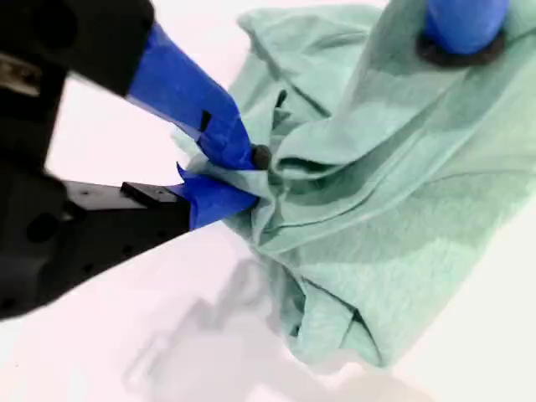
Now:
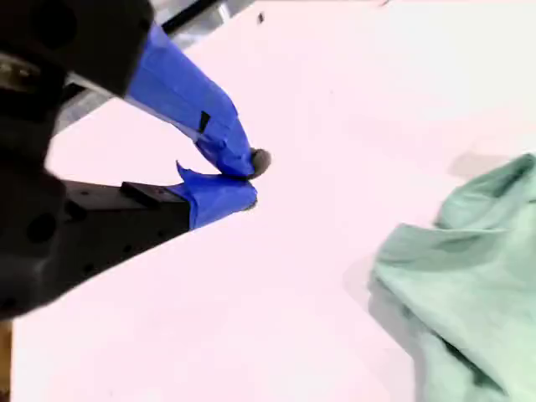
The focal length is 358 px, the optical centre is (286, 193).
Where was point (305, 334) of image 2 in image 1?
[150, 271]
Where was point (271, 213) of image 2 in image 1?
[110, 149]
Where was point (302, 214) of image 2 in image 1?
[139, 146]
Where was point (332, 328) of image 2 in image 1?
[172, 261]
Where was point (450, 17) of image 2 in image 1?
out of view
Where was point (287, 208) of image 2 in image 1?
[124, 141]
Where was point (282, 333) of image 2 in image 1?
[131, 274]
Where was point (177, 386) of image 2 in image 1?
[49, 340]
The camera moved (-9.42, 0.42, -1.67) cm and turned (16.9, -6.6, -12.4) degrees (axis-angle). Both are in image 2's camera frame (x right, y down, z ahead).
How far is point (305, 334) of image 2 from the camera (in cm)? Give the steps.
Match in image 1: (150, 271)
Lens distortion: too large to triangulate
Depth by eye ≈ 24.4 cm
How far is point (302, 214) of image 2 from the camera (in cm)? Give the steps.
Match in image 1: (139, 146)
Lens distortion: small
Without the rotation = (139, 146) rotated by (-16.9, 6.6, 12.4) degrees = (188, 226)
Shift in x = 188 − 302 = -114 px
Pixels from centre = 188 − 286 = -98 px
Depth = (focal length × move right − pixels from centre × move ahead) / shift = (358 × (-9.42) − (-98) × (-1.67)) / (-114) = (-3372.36 − 163.66) / (-114) = -3536.02 / (-114) = 31.0 cm
